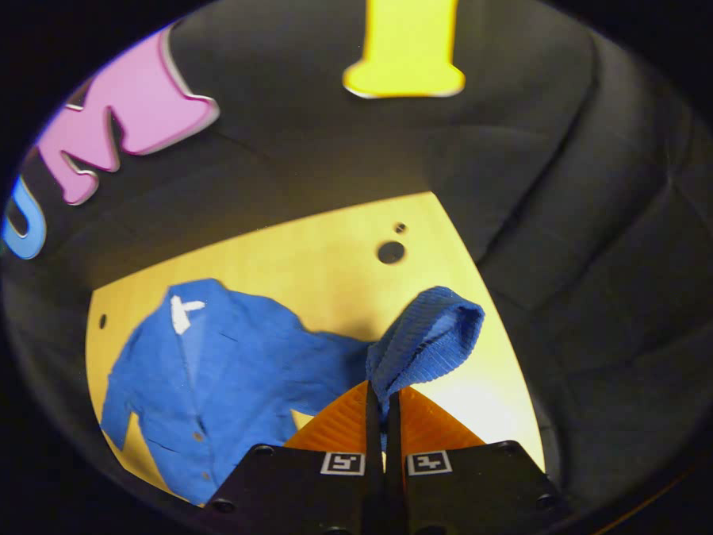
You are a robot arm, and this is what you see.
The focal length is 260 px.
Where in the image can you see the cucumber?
Cucumber not visible
Which is closer: point x=225, y=125, the yellow table at x=301, y=264?
Point x=225, y=125
